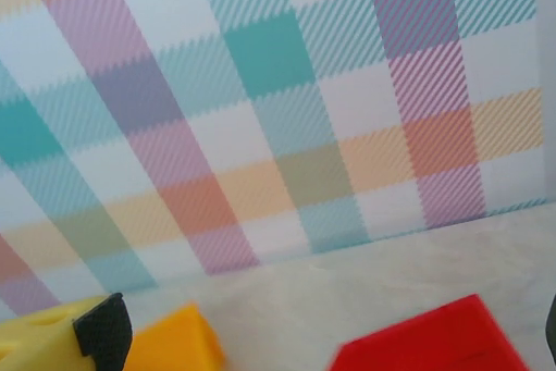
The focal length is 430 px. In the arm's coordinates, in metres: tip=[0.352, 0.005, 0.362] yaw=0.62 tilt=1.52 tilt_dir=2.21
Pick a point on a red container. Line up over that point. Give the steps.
Red container: at (446, 360)
Where the gripper would land: below the image
Gap right in the image ~ 0.017 m
Gap up in the image ~ 0.213 m
Image right, in the arm's axes = (cos(yaw), sin(yaw)) = (cos(0.62), sin(0.62)) = (0.814, 0.581)
Image up, in the arm's axes = (-sin(yaw), cos(yaw)) = (-0.581, 0.814)
Move = gap right * image right + gap up * image up = 0.017 * (0.814, 0.581) + 0.213 * (-0.581, 0.814) = (-0.110, 0.183) m
Goal = tip + move = (0.352, 0.005) + (-0.110, 0.183) = (0.242, 0.188) m
Length of the move = sqrt((-0.110)**2 + 0.183**2) = 0.214 m
Lined up before moving (within 0.02 m)? 0.214 >= 0.02, so no
